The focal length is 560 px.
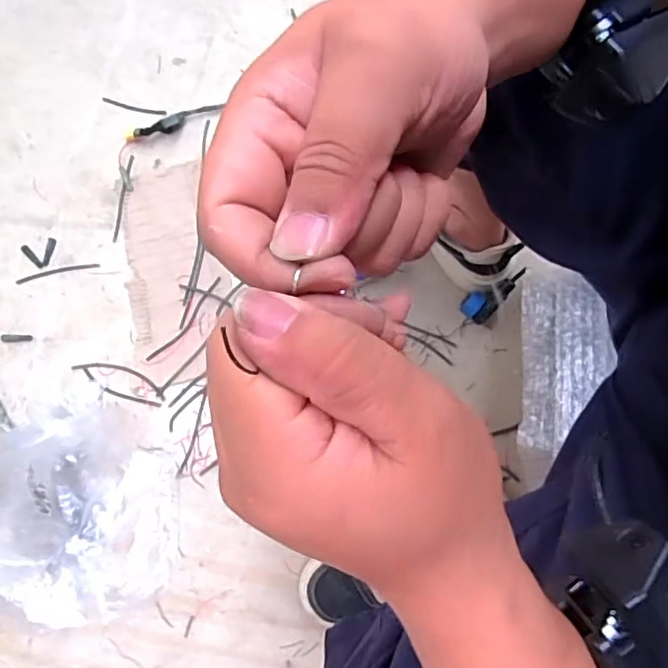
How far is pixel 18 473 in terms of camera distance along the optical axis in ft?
1.996

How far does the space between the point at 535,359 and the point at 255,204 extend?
0.485 meters

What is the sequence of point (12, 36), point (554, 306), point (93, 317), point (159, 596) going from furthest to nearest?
point (12, 36) → point (93, 317) → point (159, 596) → point (554, 306)

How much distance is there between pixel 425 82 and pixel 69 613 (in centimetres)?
66.8

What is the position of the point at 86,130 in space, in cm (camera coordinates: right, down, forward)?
(-35.8, -29.3, 81.0)

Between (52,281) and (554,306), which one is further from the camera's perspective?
(52,281)

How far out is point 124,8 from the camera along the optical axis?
844 mm

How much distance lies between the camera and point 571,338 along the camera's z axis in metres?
0.561

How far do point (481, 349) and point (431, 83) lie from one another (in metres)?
0.627

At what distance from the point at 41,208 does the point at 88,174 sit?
0.265 feet

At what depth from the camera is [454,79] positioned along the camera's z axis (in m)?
0.159

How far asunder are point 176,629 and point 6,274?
1.714 ft

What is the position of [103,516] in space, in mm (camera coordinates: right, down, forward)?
(-283, 224, 687)

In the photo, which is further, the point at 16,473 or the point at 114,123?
the point at 114,123

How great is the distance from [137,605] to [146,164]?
1.910 feet

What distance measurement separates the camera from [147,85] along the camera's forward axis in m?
0.817

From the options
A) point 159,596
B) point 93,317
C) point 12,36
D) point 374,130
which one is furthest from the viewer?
point 12,36

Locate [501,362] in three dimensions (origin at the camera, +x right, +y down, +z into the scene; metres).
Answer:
(0.221, 0.038, 0.747)

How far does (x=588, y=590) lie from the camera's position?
0.218m

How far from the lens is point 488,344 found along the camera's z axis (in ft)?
2.461

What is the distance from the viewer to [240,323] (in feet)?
0.455

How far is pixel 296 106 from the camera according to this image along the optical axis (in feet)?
0.524

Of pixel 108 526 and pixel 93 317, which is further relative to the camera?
pixel 93 317
